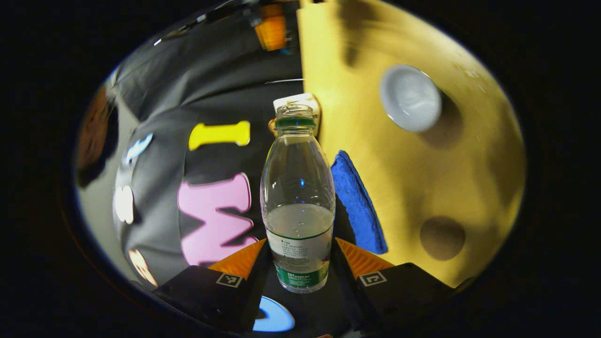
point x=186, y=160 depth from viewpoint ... 508 millimeters
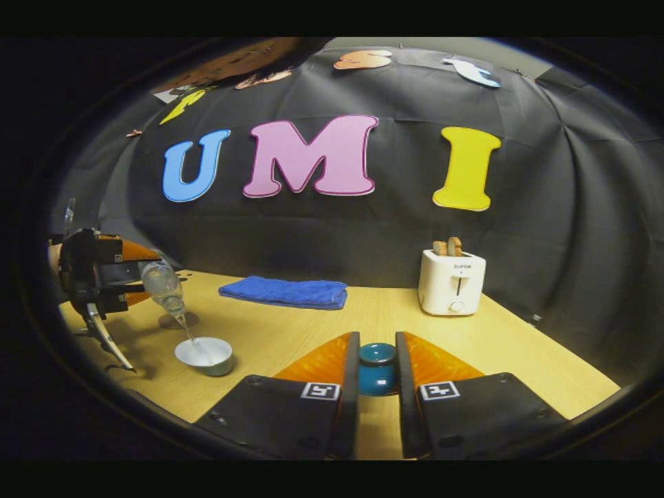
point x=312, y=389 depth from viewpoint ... 69 millimeters
